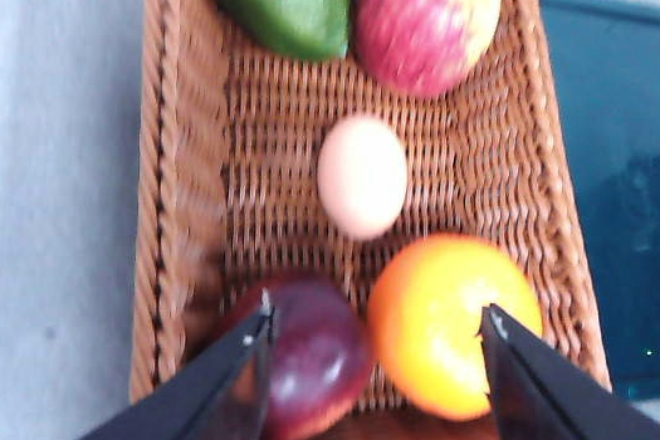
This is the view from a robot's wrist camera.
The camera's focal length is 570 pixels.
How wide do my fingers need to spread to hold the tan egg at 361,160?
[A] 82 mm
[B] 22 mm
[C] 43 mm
[C] 43 mm
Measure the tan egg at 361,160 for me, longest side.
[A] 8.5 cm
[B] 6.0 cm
[B] 6.0 cm
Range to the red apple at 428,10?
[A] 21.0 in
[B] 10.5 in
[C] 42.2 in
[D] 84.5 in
[B] 10.5 in
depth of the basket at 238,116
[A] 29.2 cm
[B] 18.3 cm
[A] 29.2 cm
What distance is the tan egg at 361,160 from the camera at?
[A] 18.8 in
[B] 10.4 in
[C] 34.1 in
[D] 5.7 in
[B] 10.4 in
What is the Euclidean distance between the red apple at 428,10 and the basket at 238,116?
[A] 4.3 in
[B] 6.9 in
[A] 4.3 in
